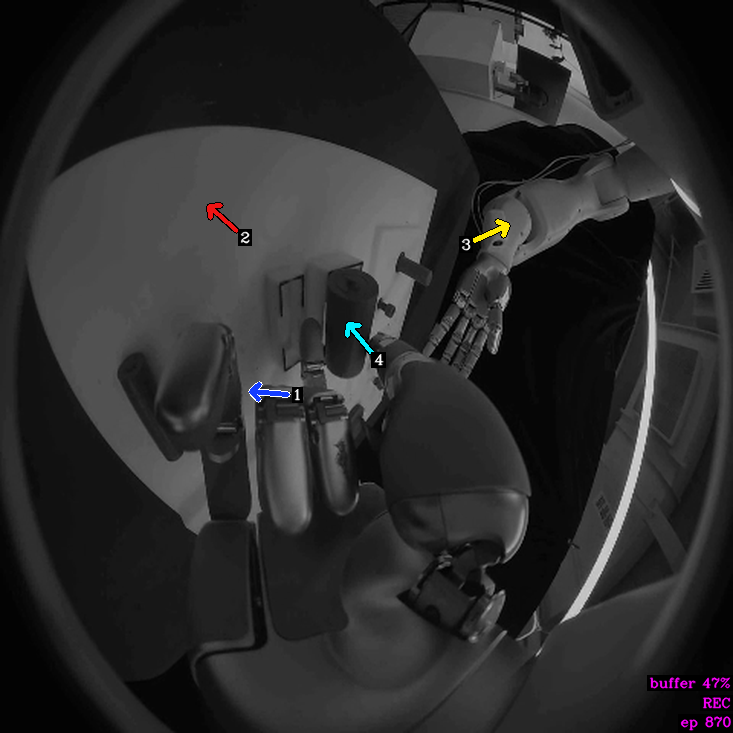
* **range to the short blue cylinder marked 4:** 123 mm
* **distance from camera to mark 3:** 278 mm
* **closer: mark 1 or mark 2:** mark 2
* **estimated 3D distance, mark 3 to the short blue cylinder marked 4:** 358 mm
